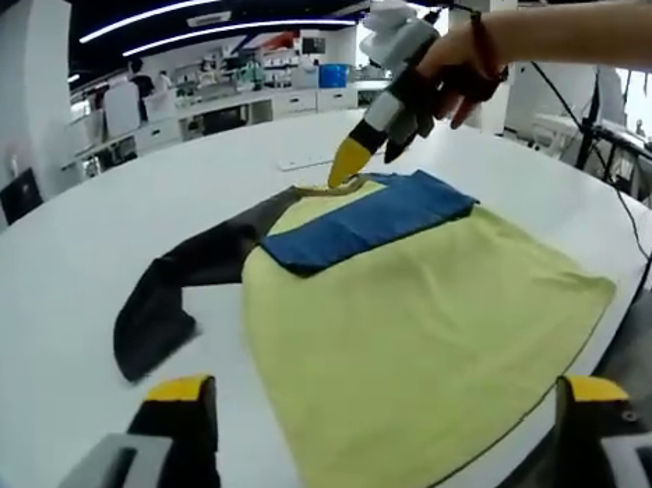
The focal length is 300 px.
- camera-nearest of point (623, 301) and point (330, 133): point (623, 301)
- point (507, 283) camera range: 263 millimetres
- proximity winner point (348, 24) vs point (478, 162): point (478, 162)
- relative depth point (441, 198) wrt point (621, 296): 206 millimetres
